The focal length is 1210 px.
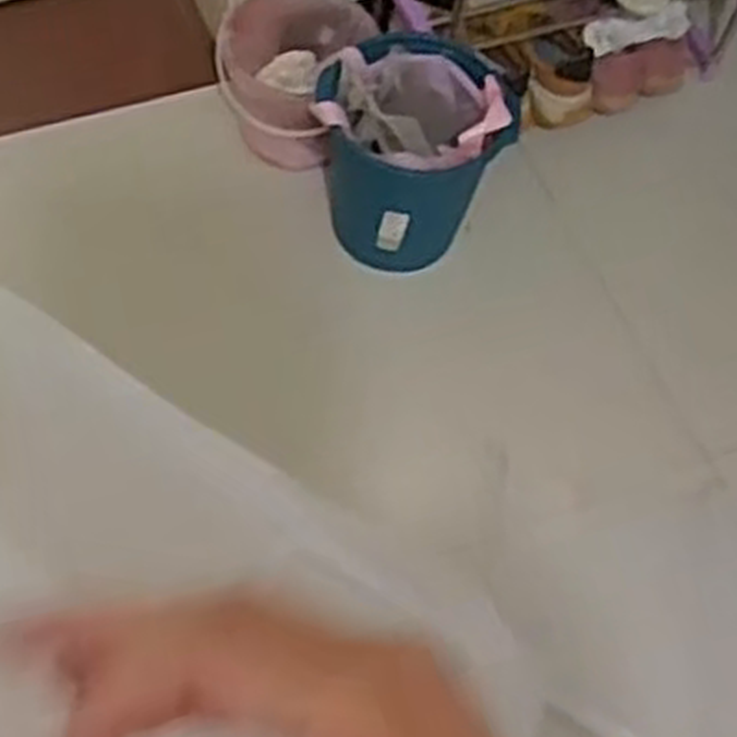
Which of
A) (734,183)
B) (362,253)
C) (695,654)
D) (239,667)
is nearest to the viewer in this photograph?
(239,667)

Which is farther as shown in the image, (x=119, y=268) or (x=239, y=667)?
(x=119, y=268)

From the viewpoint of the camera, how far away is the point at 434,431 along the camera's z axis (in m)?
1.621

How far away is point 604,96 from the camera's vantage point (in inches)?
78.36

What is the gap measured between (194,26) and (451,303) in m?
0.748

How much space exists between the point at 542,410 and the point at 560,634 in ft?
0.937

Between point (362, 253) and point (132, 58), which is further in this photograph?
point (132, 58)

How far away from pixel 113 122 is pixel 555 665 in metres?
0.984

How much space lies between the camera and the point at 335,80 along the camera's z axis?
154.0 centimetres

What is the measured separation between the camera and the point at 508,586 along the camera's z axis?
1.561 m

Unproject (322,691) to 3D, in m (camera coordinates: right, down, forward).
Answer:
(-0.009, 0.060, 0.227)

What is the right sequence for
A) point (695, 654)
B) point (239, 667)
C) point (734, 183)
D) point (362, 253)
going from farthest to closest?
point (734, 183)
point (362, 253)
point (695, 654)
point (239, 667)

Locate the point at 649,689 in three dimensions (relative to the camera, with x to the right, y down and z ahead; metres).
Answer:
(0.343, 0.394, 1.504)

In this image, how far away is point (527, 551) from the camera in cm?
155.9

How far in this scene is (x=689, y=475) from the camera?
1595 millimetres

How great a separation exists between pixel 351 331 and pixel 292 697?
4.775ft

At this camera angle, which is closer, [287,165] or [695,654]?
[695,654]

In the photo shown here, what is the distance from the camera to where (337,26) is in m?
1.784

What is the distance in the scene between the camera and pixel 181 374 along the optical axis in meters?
1.757

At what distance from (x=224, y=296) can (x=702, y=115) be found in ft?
2.994

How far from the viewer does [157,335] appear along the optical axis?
1.775m

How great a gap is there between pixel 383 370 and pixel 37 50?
2.848 feet

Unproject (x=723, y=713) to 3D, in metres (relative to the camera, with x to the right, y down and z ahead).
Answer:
(0.429, 0.419, 1.492)
